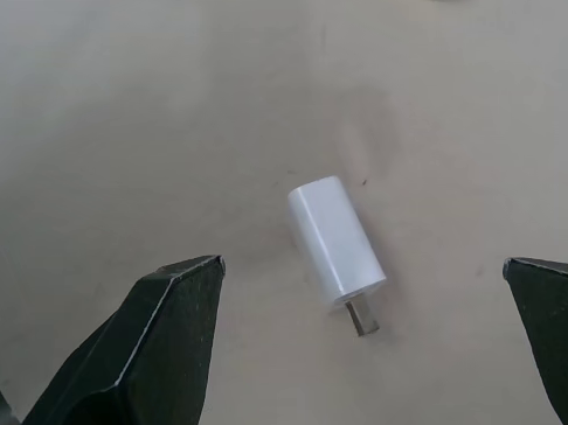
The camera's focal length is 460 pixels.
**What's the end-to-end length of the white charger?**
0.063 m

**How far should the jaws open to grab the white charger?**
0.022 m

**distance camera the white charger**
0.167 m

